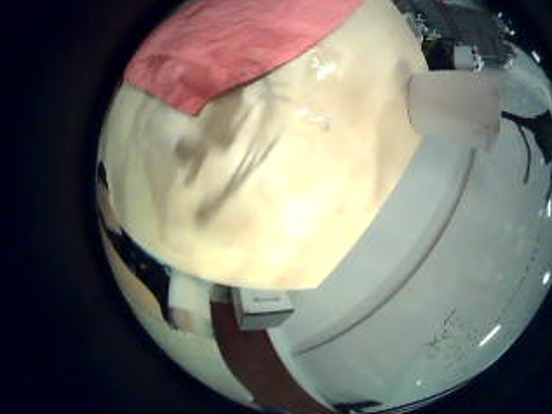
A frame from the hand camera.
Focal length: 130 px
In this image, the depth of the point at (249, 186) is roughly 7.0 in.
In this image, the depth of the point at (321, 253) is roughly 11.2 in.
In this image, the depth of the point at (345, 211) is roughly 9.3 in.
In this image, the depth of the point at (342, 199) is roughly 8.6 in.
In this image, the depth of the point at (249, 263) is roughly 9.9 in.
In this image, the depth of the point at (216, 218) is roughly 7.6 in.
